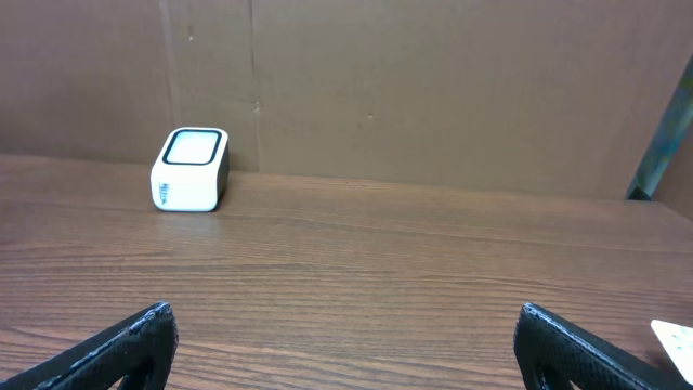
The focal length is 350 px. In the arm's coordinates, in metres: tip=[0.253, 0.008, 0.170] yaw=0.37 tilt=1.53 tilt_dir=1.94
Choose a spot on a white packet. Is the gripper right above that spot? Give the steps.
White packet: at (674, 336)
Where the gripper would land: below the image
Offset right in the image ≈ 0.290 m
Offset up in the image ≈ 0.145 m
Image right, in the arm's axes = (cos(yaw), sin(yaw)) = (cos(0.37), sin(0.37)) = (0.932, 0.362)
Image up, in the arm's axes = (-sin(yaw), cos(yaw)) = (-0.362, 0.932)
Move = offset right × image right + offset up × image up = 0.290 × (0.932, 0.362) + 0.145 × (-0.362, 0.932) = (0.218, 0.240) m
Goal = tip + move = (0.253, 0.008) + (0.218, 0.240) = (0.471, 0.248) m
Length of the move = √(0.218² + 0.240²) = 0.324 m
Lined up (within 0.02 m)? 0.324 ≥ 0.02, so no
